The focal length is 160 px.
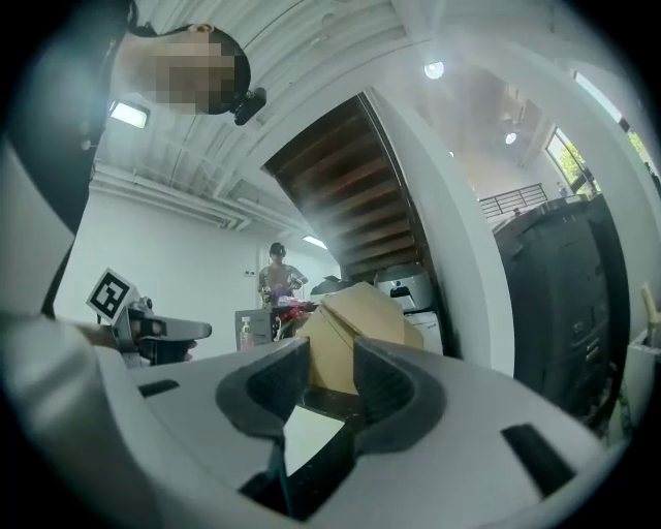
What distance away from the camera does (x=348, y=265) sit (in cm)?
257.4

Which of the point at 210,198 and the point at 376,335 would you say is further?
the point at 210,198

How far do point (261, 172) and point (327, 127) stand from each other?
2.812 ft

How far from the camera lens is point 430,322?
0.789 metres

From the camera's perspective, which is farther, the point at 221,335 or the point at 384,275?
the point at 221,335

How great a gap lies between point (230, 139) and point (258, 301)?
92.85 inches

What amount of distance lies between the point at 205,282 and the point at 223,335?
82.7 cm

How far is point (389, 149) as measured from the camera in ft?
4.573

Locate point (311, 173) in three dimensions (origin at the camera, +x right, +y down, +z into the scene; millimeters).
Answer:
(-223, -1009, 1610)

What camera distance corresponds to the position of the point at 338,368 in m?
0.414

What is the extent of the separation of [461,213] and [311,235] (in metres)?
2.783

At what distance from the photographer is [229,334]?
2.004 meters

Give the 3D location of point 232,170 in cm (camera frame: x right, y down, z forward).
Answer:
(-104.9, -97.8, 136.4)

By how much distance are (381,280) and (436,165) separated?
3.389 feet

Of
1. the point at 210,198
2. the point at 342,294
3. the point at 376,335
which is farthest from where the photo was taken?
the point at 210,198

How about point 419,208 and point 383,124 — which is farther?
point 419,208

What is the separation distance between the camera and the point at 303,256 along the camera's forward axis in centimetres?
353.6

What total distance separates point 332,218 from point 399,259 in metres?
1.142

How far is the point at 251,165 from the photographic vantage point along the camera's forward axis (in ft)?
4.653

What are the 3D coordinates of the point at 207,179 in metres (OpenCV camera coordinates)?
(-1.640, -1.101, 1.593)

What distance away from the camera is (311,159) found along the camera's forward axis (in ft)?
4.975

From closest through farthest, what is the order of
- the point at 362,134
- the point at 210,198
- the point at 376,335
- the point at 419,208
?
the point at 376,335
the point at 362,134
the point at 419,208
the point at 210,198

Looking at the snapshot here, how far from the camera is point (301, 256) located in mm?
3476
